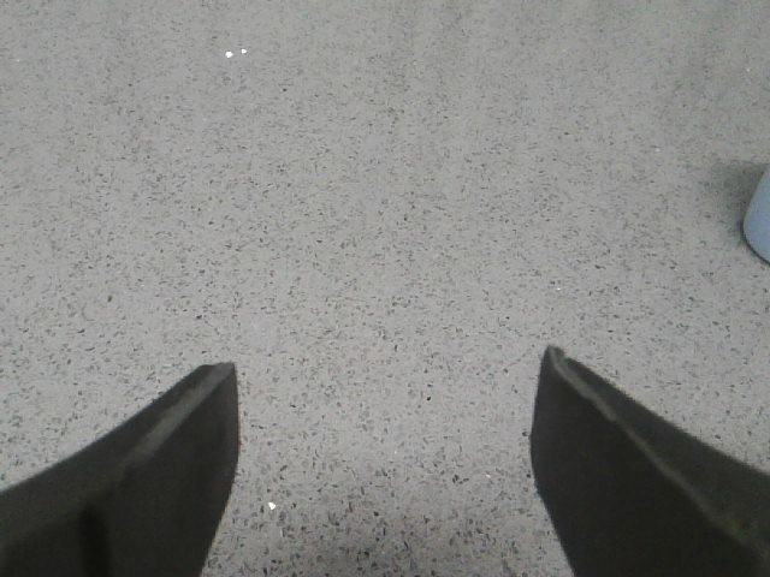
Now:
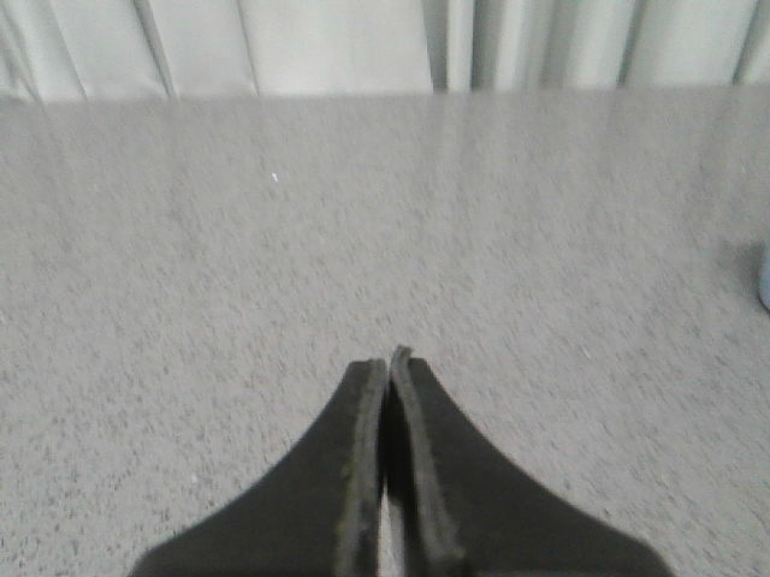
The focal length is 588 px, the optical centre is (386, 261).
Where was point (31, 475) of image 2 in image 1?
out of view
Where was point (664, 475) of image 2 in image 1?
hidden
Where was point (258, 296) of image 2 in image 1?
[215, 211]
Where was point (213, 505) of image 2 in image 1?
hidden
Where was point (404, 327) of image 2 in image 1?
[374, 254]
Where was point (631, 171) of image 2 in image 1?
[628, 65]
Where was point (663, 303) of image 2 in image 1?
[644, 232]
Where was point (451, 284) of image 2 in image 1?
[426, 203]
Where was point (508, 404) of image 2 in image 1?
[476, 345]
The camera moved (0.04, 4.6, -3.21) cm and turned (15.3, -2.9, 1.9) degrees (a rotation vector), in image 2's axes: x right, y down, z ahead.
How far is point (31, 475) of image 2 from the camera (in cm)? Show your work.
Match in image 1: out of view, so can't triangulate
Depth by eye ≈ 28.4 cm
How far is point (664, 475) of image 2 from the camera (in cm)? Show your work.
Match in image 1: hidden, so can't triangulate
Depth by eye ≈ 28.5 cm
